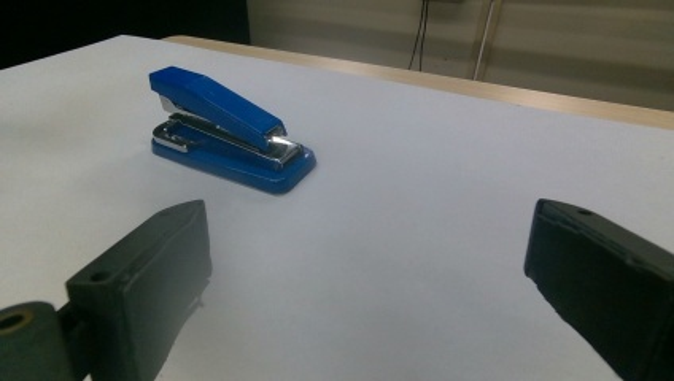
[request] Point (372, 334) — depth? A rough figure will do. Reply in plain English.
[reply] Point (372, 334) sits about 16 cm away.
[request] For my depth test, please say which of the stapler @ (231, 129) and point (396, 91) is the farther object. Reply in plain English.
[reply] Point (396, 91) is deeper.
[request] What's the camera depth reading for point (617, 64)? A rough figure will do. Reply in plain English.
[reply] 117 cm, roughly.
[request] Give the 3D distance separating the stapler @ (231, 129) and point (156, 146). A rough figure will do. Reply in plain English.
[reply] Estimated: 8 cm.
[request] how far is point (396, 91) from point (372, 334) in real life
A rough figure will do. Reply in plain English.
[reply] Estimated: 27 cm.
